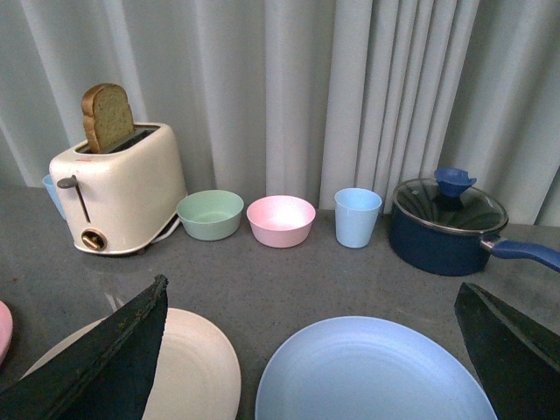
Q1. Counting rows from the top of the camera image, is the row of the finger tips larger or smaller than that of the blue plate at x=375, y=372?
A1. smaller

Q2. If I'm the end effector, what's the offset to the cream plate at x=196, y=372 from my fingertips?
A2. left by 0.098 m, down by 0.261 m, forward by 0.159 m

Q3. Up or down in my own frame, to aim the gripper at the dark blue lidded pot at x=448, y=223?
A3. down

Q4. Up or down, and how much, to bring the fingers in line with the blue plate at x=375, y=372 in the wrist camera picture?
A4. down by 0.271 m

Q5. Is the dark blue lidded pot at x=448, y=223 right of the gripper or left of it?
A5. right

